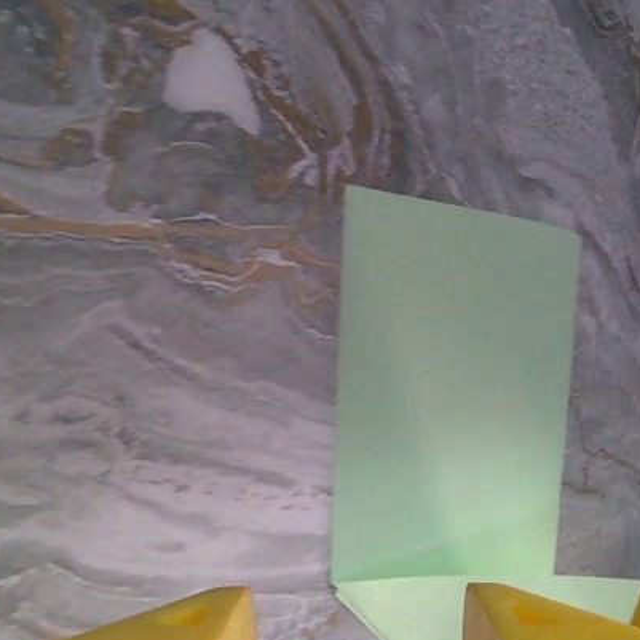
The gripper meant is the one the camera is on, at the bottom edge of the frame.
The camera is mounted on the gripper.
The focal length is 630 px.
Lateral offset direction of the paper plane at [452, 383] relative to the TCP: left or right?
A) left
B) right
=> B)
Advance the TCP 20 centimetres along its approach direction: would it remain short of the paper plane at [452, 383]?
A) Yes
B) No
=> B)
